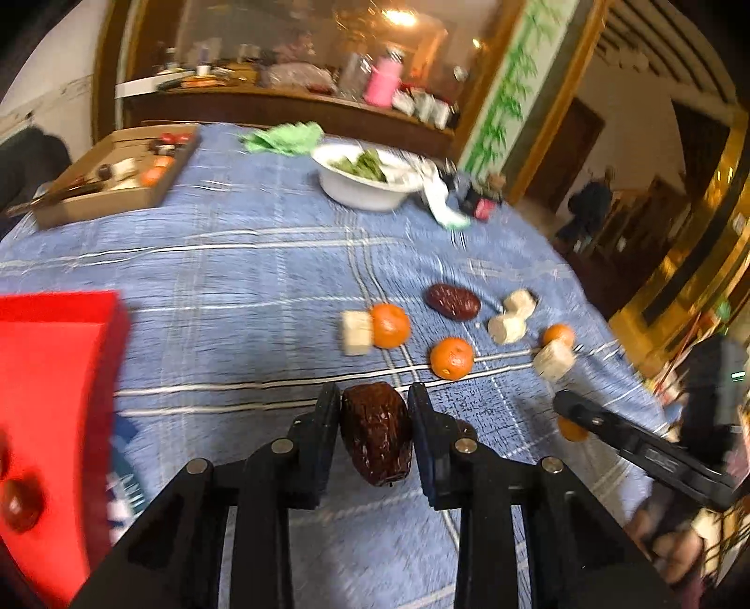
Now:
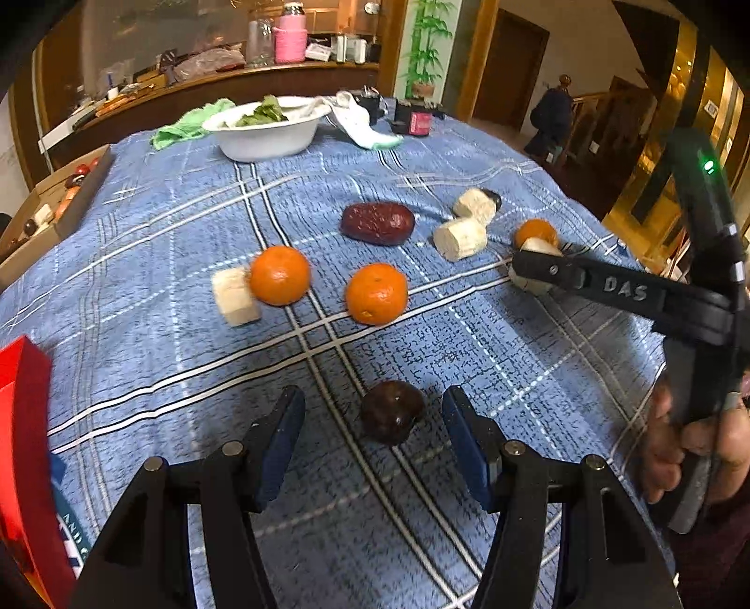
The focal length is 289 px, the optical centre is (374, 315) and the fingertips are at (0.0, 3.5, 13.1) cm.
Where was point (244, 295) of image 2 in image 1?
[366, 337]
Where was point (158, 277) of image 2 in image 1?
[268, 288]
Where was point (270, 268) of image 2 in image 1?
[385, 322]
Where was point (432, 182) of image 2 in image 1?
[489, 271]
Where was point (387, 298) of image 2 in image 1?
[463, 365]
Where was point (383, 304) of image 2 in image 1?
[460, 368]
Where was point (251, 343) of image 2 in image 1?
[357, 370]
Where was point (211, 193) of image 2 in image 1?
[320, 228]
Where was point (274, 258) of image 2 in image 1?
[389, 315]
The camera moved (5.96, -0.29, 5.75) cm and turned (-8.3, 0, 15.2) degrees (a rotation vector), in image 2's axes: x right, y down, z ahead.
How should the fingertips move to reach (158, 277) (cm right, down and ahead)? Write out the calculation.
Same point in image 1: (268, 288)
Lens distortion: too large to triangulate
Estimated depth ≈ 16.0 cm
Right of the camera ≈ -15.2 cm
Down from the camera ≈ -2.7 cm
Offset = (right, down, depth) - fingertips = (-15.2, -2.7, 16.0) - (0.0, 3.5, 13.1) = (-15.2, -6.2, 2.9) cm
Between the fingers? no
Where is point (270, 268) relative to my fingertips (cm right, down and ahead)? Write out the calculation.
Same point in image 1: (385, 322)
Lens distortion: small
Without the rotation = (385, 322) rotated by (8.3, 0, -15.2) degrees = (381, 277)
Disparity in x = 381 - 270 = 111 px
Pixels from centre = 381 - 374 = 7 px
Depth = (focal length · move right - pixels from centre · move ahead) / disparity = (289 · 5.96 - 7 · 5.75) / 111 = (1722.44 - 40.25) / 111 = 1682.19 / 111 = 15.2 cm
Right of the camera ≈ -5.8 cm
Down from the camera ≈ -2.6 cm
Offset = (right, down, depth) - fingertips = (-5.8, -2.6, 15.2) - (0.0, 3.5, 13.1) = (-5.8, -6.1, 2.1) cm
Between the fingers? no
